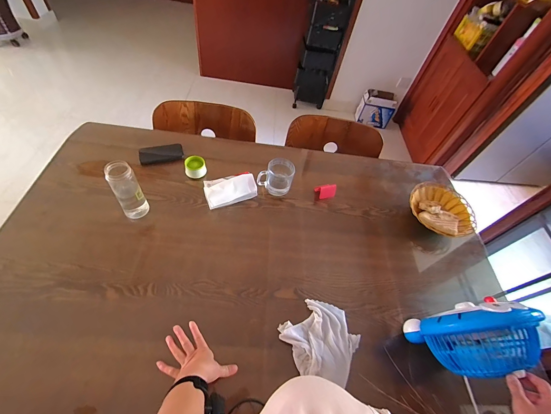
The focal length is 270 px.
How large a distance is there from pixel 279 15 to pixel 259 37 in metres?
0.221

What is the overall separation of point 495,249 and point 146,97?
2.825 m

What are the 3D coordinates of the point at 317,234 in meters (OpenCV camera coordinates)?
(0.130, 0.086, 0.828)

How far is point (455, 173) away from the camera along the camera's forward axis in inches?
92.60

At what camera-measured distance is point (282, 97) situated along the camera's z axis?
235.8cm

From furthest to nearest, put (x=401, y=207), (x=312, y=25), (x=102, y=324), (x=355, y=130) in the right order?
(x=312, y=25), (x=355, y=130), (x=401, y=207), (x=102, y=324)

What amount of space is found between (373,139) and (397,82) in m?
1.410

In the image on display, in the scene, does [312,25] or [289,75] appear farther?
[289,75]

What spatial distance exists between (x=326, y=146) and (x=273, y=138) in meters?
1.017

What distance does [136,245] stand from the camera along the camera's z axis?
764mm

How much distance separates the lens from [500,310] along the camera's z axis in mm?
524

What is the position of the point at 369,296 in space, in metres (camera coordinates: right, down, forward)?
(0.268, 0.255, 0.760)

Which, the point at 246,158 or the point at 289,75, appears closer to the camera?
the point at 246,158

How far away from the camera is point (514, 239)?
4.941ft

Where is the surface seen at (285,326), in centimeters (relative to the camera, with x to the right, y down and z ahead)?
(2.5, 30.1, 67.0)

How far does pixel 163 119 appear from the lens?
1.053 metres

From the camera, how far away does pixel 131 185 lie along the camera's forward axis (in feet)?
2.399

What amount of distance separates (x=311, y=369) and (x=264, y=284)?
23.3cm

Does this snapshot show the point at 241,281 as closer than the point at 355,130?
Yes

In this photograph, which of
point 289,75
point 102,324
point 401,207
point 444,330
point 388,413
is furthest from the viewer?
point 289,75

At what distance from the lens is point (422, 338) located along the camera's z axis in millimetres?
651

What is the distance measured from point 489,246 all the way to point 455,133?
2.609 ft

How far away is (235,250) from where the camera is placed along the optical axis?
78.3cm
